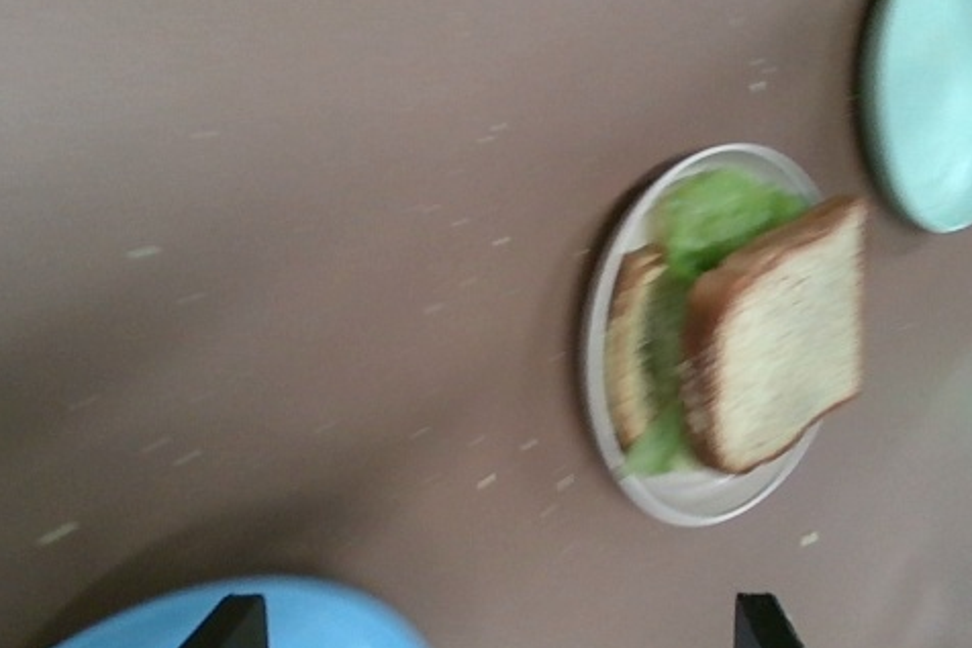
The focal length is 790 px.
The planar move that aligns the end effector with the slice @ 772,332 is 112 millimetres to the right and 35 millimetres up.
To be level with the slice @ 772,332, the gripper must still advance 207 millimetres.
